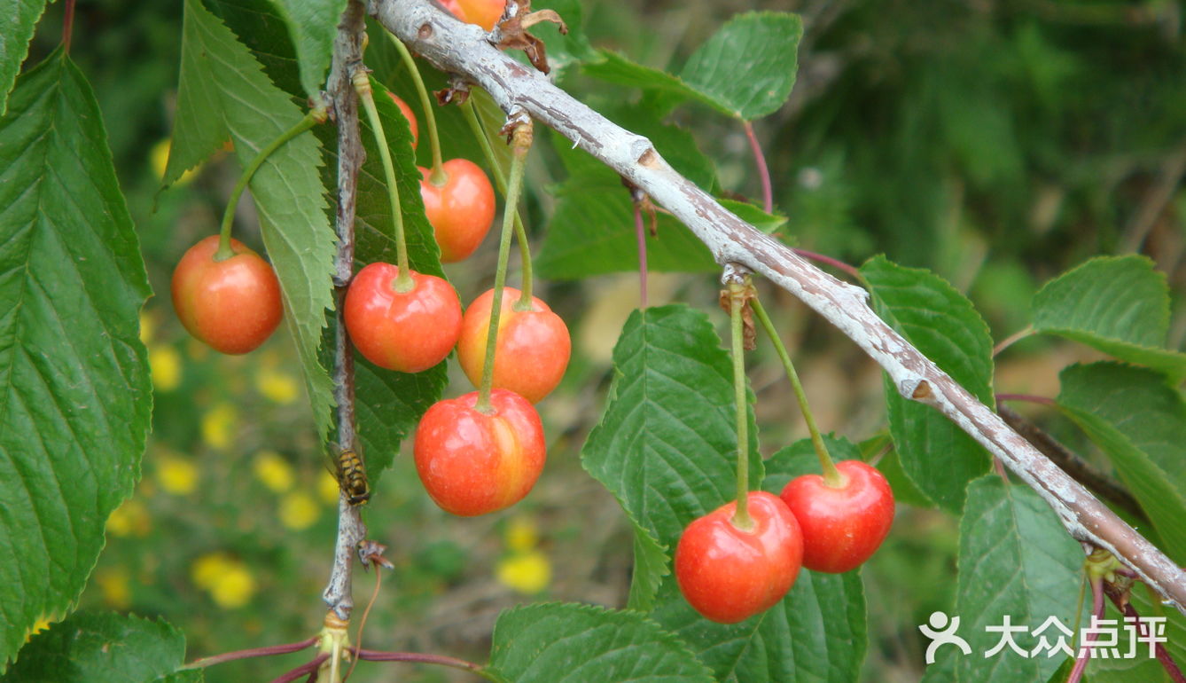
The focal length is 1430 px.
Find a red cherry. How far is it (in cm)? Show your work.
Location: (739, 560)
Endpoints: (686, 599), (793, 518)
Apparent size = sqrt((793 - 686)^2 + (599 - 518)^2) = 134 px
Real size: about 2.1 cm
Depth = focal length * real size / apparent size = 1430 * 2.1 / 134 = 22.4 cm
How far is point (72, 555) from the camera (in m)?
0.216
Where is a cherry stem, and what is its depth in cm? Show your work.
Location: (504, 255)
Endpoints: (480, 412), (528, 119)
Apparent size = sqrt((528 - 480)^2 + (412 - 119)^2) = 297 px
Real size: about 4.4 cm
Depth = focal length * real size / apparent size = 1430 * 4.4 / 297 = 21.2 cm
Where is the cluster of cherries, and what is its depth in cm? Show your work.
Location: (414, 341)
Endpoints: (207, 238), (542, 427)
Apparent size = sqrt((542 - 207)^2 + (427 - 238)^2) = 385 px
Real size: about 5.9 cm
Depth = focal length * real size / apparent size = 1430 * 5.9 / 385 = 21.9 cm
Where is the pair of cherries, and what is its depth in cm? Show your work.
Location: (782, 540)
Endpoints: (680, 588), (891, 490)
Apparent size = sqrt((891 - 680)^2 + (588 - 490)^2) = 233 px
Real size: about 3.6 cm
Depth = focal length * real size / apparent size = 1430 * 3.6 / 233 = 22.1 cm
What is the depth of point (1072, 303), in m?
0.287
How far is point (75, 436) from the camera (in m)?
0.218
